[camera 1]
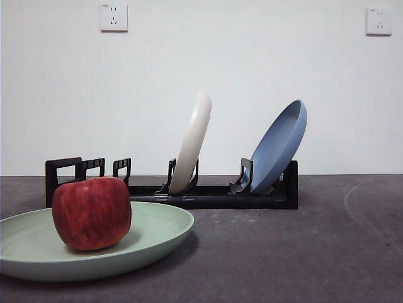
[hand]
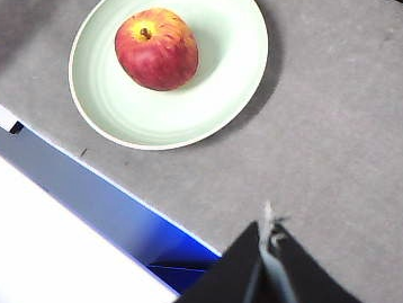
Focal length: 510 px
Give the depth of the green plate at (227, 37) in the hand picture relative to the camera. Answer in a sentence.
I'd estimate 0.510 m.
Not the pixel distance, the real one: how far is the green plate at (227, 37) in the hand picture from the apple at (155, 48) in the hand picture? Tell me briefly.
About 0.091 m.
